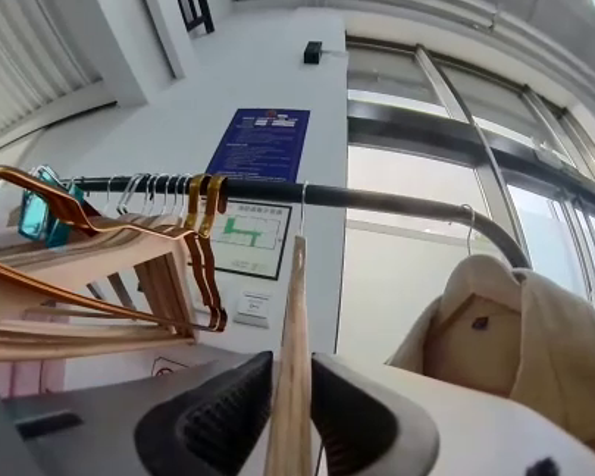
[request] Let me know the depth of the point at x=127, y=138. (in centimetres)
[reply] 87.5 cm.
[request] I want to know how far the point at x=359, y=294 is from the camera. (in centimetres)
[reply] 81.9 cm.
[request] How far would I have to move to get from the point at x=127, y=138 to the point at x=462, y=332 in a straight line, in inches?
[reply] 53.7 in.
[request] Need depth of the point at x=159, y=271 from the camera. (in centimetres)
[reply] 26.0 cm.
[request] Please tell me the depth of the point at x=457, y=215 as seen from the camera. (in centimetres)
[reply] 23.7 cm.
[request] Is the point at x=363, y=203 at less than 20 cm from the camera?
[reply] No.
